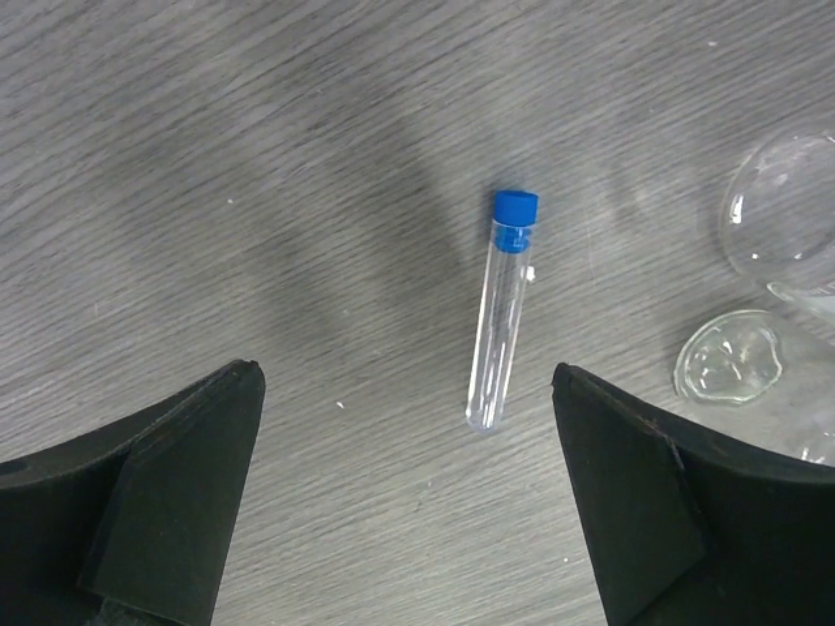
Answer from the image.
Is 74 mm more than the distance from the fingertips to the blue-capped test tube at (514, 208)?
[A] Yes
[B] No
A
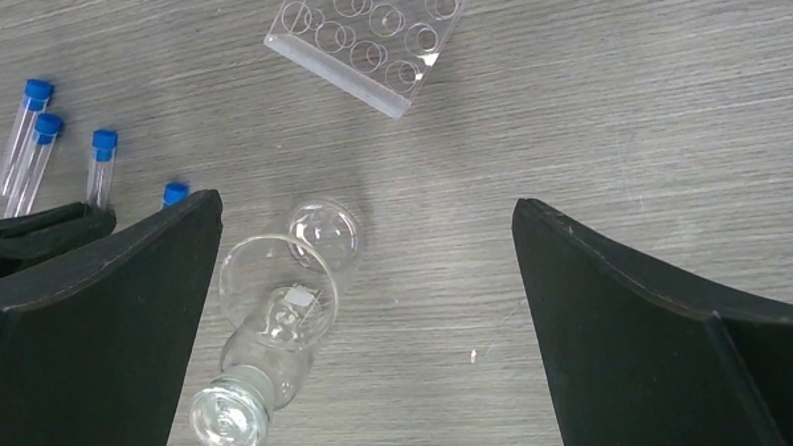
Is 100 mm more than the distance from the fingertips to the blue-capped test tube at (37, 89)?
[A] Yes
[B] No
B
